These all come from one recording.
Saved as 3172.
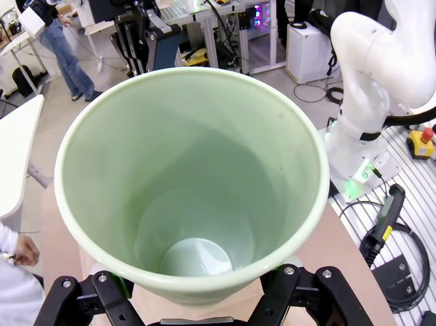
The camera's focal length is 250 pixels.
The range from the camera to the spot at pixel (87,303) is 8.5 cm.
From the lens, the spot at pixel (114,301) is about 8.1 cm away.
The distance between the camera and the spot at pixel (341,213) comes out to 55.7 cm.
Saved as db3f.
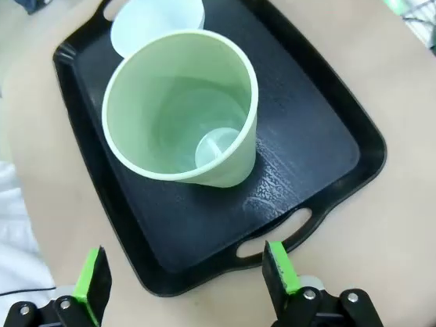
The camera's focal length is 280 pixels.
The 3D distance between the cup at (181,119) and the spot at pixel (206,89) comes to 4.0 cm.
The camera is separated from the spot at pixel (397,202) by 26.0 cm.
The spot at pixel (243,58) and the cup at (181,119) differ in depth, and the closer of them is the spot at pixel (243,58).
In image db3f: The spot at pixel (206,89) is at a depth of 22.2 cm.
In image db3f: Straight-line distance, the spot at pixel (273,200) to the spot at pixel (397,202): 13.8 cm.
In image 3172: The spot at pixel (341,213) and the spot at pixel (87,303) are 60.5 cm apart.
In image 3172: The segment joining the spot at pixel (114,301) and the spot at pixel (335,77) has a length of 244.3 cm.
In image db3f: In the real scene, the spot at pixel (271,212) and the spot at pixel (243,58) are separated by 18.0 cm, point to point.
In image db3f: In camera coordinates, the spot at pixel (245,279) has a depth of 27.7 cm.
